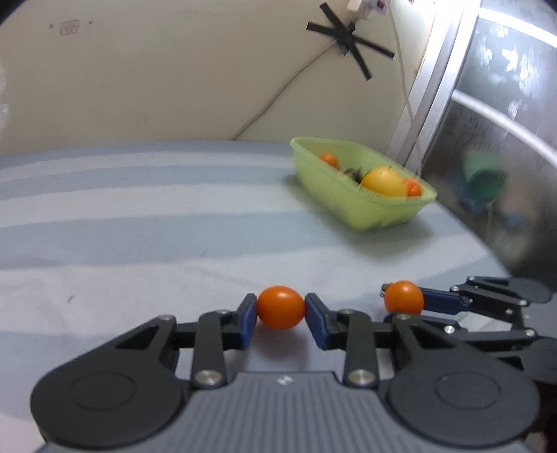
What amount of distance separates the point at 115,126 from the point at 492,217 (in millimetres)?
826

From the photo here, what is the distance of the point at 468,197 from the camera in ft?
1.732

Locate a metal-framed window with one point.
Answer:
[487,122]

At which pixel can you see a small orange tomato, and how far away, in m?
(280,307), 0.136 m

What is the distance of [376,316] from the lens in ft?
0.656

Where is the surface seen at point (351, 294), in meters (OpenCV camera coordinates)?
(0.059, 0.047, 0.214)

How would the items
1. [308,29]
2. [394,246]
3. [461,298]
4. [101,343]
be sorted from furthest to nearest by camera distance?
[308,29] > [394,246] > [461,298] > [101,343]

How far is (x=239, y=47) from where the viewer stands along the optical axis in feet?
1.183

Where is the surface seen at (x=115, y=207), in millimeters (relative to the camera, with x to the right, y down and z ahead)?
(-170, -32, 224)

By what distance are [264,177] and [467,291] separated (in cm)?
27.9

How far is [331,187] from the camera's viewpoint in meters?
0.284

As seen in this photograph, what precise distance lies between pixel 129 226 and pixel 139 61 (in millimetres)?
315

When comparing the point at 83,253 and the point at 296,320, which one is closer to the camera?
the point at 296,320

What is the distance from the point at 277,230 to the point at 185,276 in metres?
0.106

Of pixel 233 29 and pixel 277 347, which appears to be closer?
pixel 277 347

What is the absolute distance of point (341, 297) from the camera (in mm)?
208

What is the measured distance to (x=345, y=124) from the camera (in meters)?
0.559

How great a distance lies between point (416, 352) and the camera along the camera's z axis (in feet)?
0.211

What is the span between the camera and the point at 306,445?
38 mm
